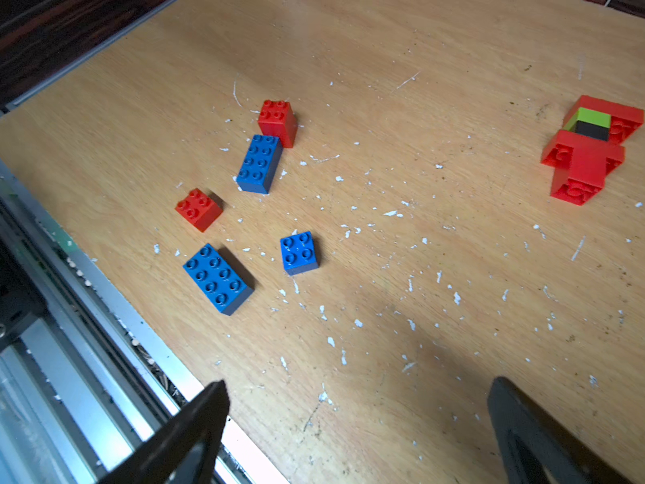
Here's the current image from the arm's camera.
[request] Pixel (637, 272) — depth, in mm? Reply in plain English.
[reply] Measured from the camera, pixel (637, 272) is 225 mm away.
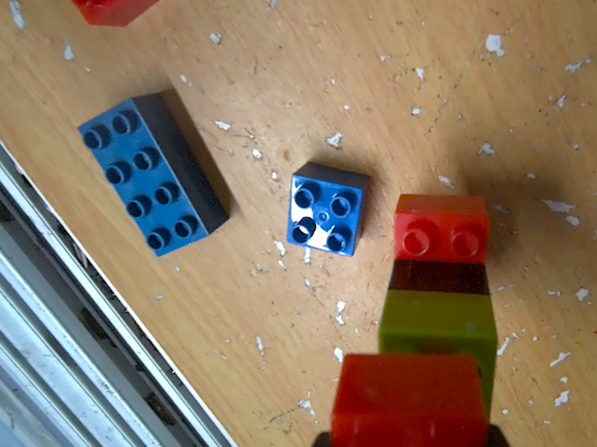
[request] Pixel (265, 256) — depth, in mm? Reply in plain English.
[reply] Measured from the camera, pixel (265, 256) is 224 mm away.
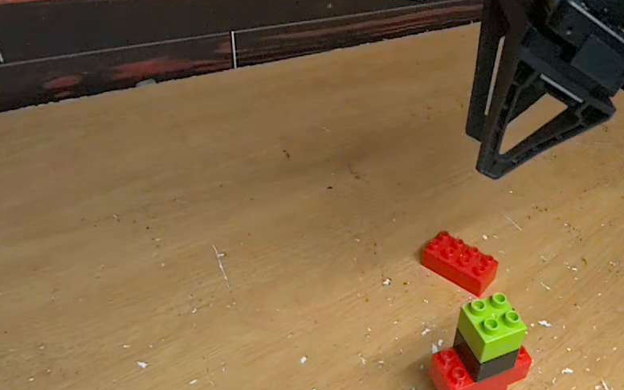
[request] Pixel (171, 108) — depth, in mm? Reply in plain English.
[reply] Measured from the camera, pixel (171, 108) is 674 mm away.
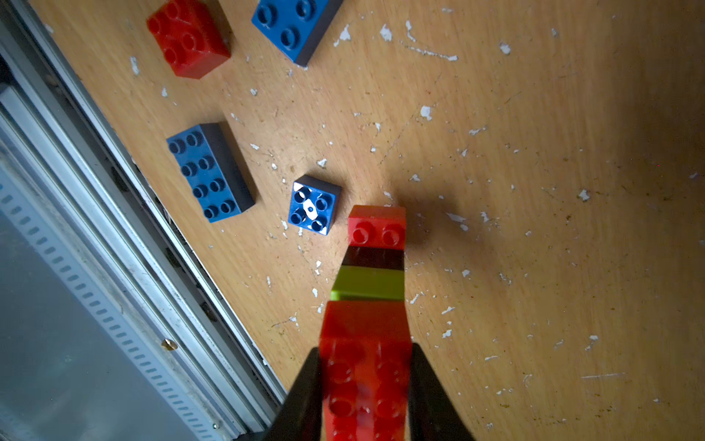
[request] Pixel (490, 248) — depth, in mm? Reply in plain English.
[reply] Measured from the camera, pixel (490, 248) is 185 mm away.
